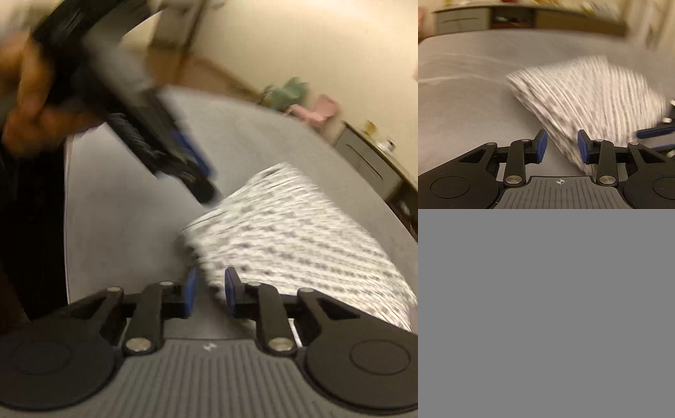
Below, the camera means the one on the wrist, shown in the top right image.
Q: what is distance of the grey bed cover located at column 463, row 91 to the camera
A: ~28.6 centimetres
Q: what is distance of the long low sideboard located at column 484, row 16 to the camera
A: ~133.0 centimetres
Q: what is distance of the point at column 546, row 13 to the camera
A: ~142.8 centimetres
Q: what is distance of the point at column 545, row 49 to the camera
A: ~48.6 centimetres
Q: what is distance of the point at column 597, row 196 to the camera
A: ~5.4 centimetres
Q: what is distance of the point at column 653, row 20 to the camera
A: ~155.4 centimetres
